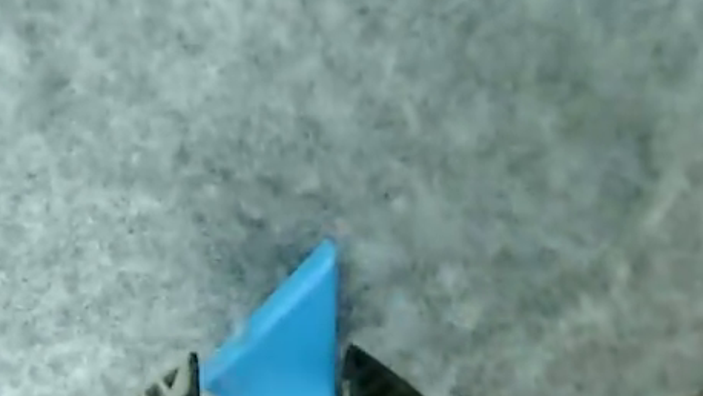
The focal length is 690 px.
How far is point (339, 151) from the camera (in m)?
0.123
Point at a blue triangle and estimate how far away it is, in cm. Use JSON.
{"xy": [289, 358], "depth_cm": 12.4}
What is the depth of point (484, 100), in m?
0.121
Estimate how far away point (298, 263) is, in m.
0.130
